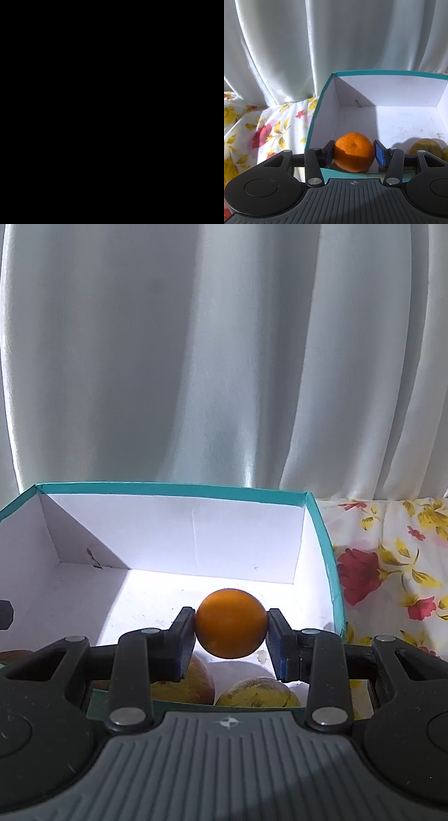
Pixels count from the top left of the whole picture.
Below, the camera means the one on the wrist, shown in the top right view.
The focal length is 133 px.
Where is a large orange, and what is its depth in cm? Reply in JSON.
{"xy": [354, 150], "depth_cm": 11.8}
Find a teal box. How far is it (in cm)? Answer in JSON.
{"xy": [325, 93], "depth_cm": 24.6}
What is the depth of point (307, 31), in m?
0.246
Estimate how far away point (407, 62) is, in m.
0.376
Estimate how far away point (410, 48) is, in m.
0.335
